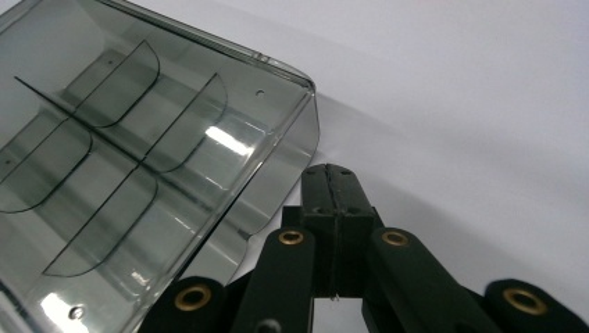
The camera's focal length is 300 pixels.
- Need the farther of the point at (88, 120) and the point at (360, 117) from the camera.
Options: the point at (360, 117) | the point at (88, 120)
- the point at (88, 120)
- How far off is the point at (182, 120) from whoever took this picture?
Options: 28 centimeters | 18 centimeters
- 18 centimeters
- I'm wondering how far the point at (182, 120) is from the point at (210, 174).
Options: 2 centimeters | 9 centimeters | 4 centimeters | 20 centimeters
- 4 centimeters
